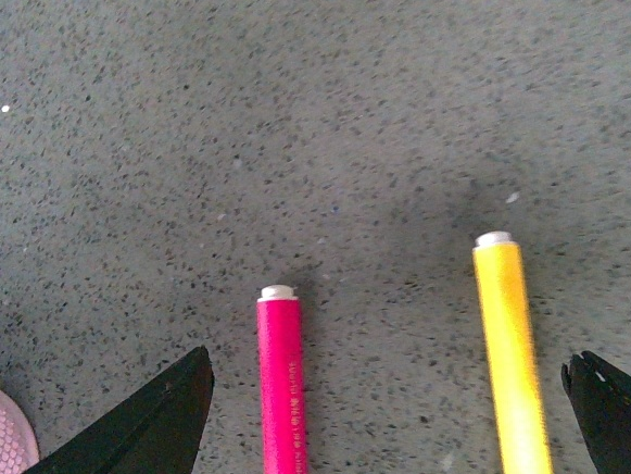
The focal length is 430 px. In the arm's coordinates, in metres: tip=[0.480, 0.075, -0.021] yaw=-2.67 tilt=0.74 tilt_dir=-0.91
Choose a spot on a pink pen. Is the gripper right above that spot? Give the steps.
Pink pen: pixel (278, 303)
Spot straight below the gripper: (396, 359)
Offset right in the image ≈ -0.042 m
Offset up in the image ≈ 0.019 m
Image right, in the arm's axes = (cos(yaw), sin(yaw)) = (cos(-2.67), sin(-2.67)) = (-0.891, -0.454)
Image up, in the arm's axes = (-sin(yaw), cos(yaw)) = (0.454, -0.891)
Move = offset right * image right + offset up * image up = -0.042 * (-0.891, -0.454) + 0.019 * (0.454, -0.891) = (0.046, 0.002) m
Goal = tip + move = (0.480, 0.075) + (0.046, 0.002) = (0.526, 0.077) m
Distance to move = sqrt(0.046^2 + 0.002^2) = 0.046 m
Lined up (within 0.02 m)? 0.046 >= 0.02, so no
